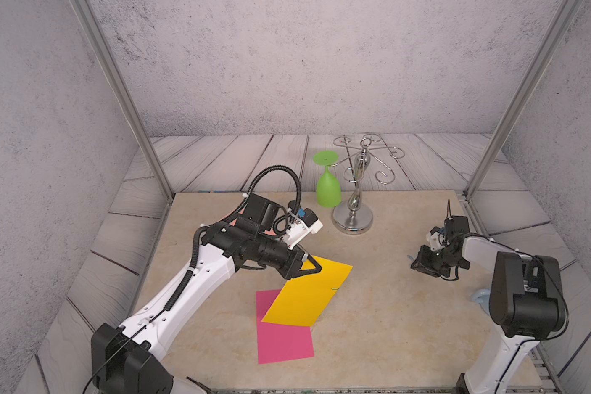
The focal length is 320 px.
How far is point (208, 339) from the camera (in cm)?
87.6
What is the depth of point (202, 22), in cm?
82.4
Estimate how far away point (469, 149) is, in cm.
113.3
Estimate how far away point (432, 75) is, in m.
0.93
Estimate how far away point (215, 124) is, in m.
1.05
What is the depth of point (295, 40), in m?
0.86
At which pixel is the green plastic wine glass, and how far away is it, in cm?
(328, 195), 101.6 cm
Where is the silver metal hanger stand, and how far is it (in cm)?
(370, 146), 92.5 cm
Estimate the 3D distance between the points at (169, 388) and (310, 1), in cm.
88.0
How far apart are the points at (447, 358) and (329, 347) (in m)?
0.31
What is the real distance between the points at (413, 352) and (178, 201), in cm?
96.3
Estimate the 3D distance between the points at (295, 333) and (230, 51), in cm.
80.4
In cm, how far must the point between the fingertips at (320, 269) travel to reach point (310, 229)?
10.7
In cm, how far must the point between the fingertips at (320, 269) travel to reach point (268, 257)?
14.5
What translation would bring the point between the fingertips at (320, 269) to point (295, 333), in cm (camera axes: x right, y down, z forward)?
-6.1, 20.8, 17.1
